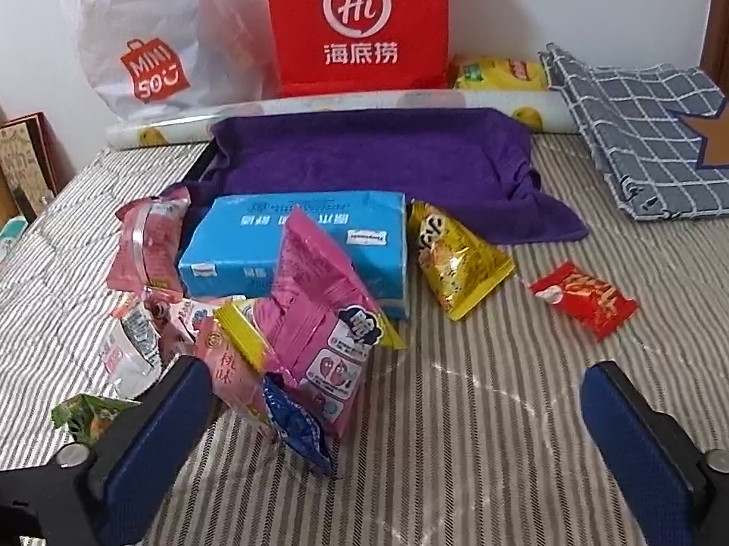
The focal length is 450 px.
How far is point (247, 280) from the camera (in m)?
0.29
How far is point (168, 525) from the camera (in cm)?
19.0
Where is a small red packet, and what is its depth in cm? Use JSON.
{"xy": [577, 293], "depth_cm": 29.5}
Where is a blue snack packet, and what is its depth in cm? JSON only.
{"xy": [299, 429], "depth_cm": 20.0}
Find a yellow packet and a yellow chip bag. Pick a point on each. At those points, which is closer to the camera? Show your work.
Yellow packet: pixel (482, 74), depth ≈ 58.5 cm
Yellow chip bag: pixel (462, 267), depth ≈ 31.5 cm
Depths: 31.5 < 58.5
Closer: yellow chip bag
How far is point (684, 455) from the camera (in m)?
0.07
